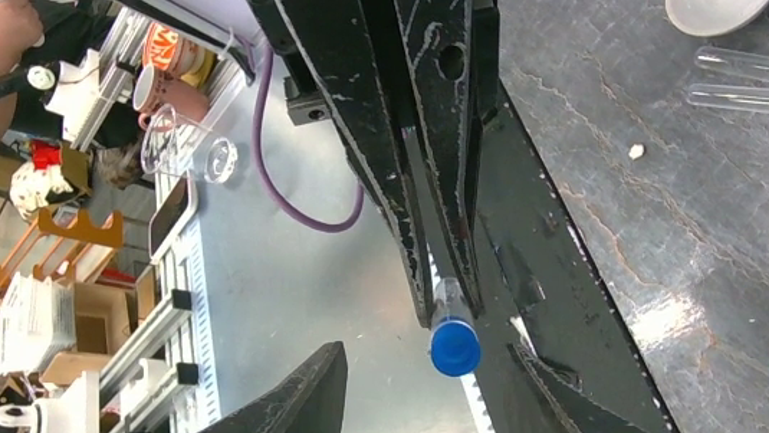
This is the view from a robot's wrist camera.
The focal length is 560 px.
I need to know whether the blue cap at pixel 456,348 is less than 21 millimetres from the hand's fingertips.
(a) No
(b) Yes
b
